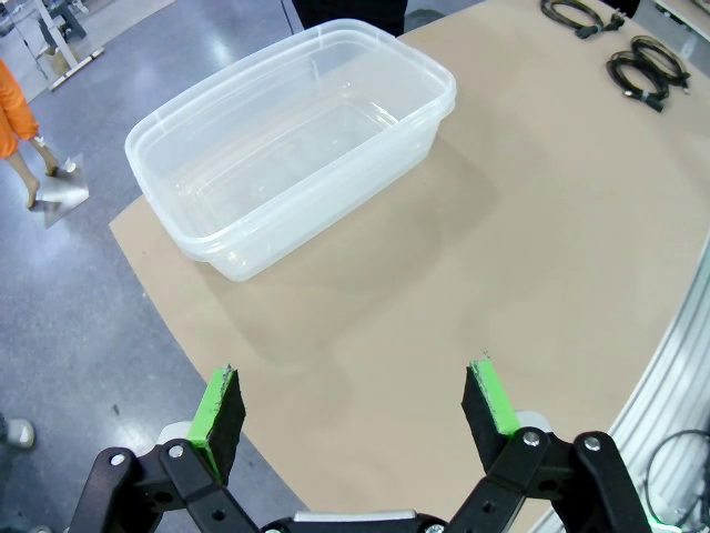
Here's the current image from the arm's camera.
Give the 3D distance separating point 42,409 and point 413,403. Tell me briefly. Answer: approx 162.5 centimeters
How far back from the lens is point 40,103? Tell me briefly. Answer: About 206.9 centimeters.
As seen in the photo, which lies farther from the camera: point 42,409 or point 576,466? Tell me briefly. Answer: Point 42,409, by depth.
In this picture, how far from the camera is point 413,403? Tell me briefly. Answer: Close to 36.5 centimeters.
